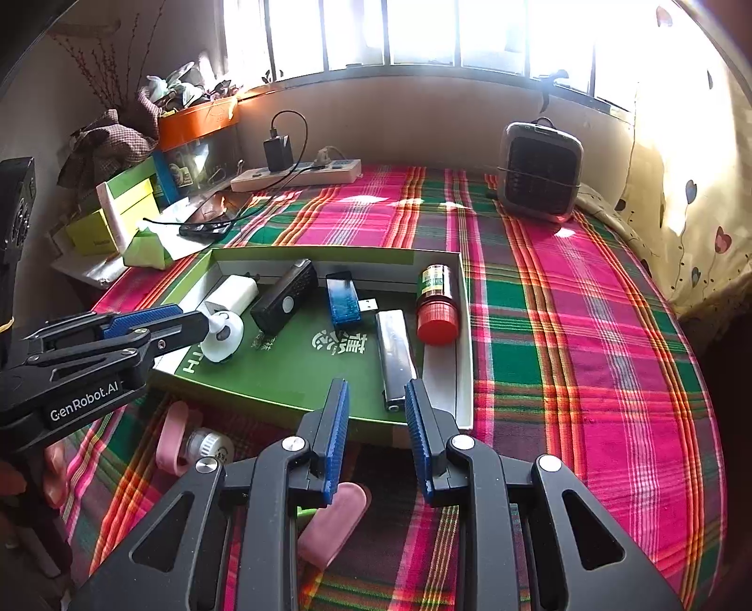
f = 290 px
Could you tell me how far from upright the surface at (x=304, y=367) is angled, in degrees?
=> 88
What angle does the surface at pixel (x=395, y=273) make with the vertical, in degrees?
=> 14
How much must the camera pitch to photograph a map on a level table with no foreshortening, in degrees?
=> 47
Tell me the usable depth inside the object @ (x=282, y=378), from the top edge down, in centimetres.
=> 3.3
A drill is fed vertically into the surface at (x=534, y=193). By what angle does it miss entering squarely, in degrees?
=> 85
